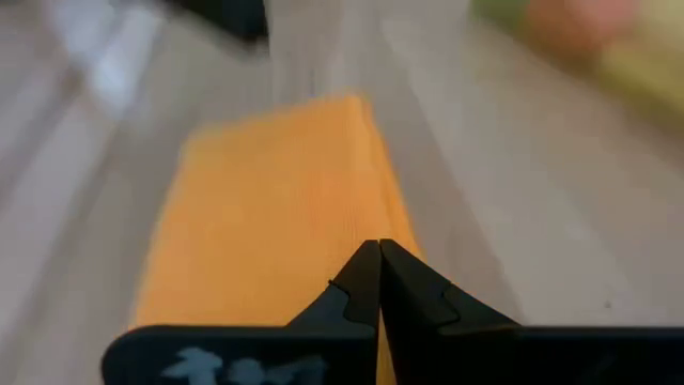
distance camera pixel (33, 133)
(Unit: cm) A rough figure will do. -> Its depth is about 22 cm.
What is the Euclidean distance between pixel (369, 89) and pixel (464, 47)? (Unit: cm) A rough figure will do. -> Somewhere around 9 cm.
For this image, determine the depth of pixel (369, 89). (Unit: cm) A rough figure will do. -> That's 23 cm.
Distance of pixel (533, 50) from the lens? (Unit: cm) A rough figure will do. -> I'd say 26 cm.
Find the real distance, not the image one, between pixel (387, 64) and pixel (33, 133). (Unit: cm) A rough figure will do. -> Roughly 24 cm.
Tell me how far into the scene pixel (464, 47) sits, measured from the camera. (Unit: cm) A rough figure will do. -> The camera is 27 cm from pixel (464, 47).
